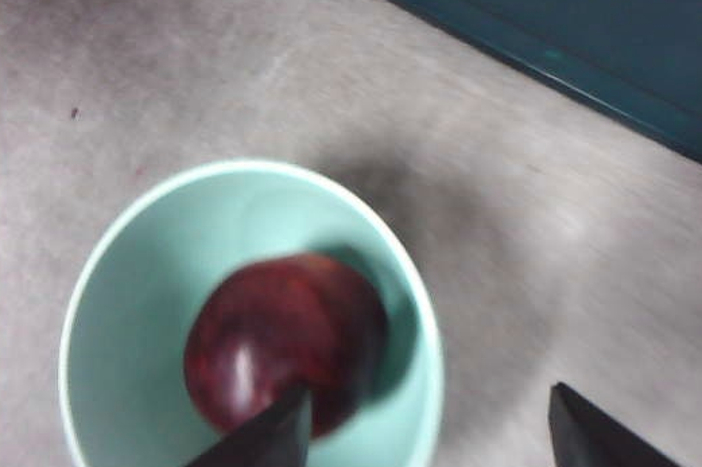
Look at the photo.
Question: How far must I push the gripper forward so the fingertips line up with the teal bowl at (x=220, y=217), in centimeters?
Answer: about 9 cm

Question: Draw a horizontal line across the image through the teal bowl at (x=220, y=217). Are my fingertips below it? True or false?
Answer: true

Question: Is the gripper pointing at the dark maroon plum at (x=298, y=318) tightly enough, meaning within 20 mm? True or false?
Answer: false

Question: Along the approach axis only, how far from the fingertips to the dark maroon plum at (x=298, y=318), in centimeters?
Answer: about 5 cm

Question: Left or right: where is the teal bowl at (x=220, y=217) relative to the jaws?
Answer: left

